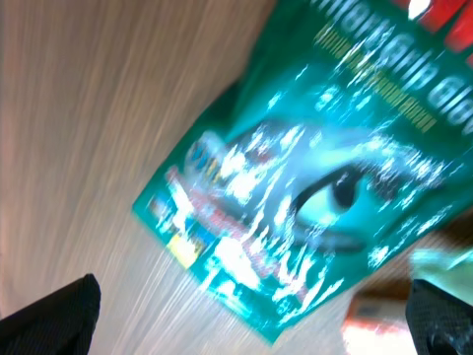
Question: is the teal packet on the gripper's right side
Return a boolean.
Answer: true

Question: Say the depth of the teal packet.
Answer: 14 cm

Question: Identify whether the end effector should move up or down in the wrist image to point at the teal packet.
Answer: up

